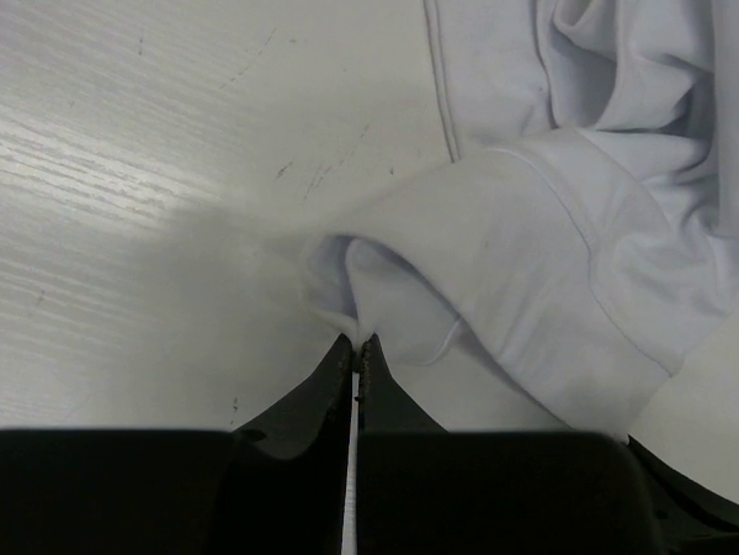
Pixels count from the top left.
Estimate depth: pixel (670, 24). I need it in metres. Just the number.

0.224

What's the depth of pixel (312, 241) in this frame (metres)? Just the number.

0.212

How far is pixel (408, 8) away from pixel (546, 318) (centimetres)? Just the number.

16.2

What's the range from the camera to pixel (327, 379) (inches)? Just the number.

4.1

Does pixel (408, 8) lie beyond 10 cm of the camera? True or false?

true

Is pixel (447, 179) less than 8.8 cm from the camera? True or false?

false

